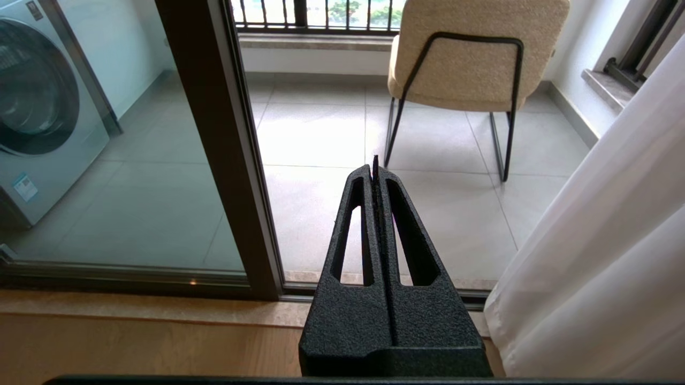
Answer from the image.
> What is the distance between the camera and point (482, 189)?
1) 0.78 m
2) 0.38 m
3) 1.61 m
3
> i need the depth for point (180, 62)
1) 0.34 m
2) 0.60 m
2
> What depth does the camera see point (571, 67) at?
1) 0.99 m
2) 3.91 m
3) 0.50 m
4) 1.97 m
4
